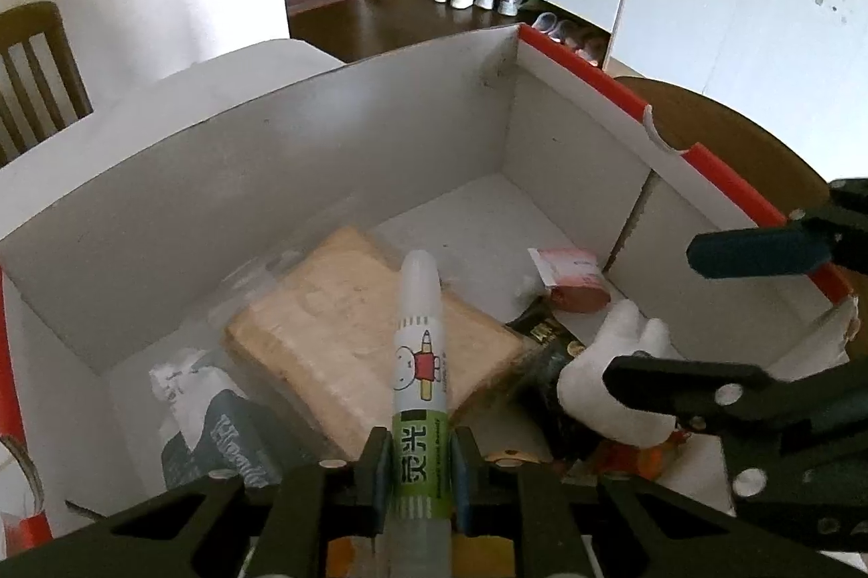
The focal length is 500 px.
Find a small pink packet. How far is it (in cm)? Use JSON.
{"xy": [572, 277], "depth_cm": 24.3}
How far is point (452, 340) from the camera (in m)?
0.187
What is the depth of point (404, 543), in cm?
13.2
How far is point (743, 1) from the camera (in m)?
1.109
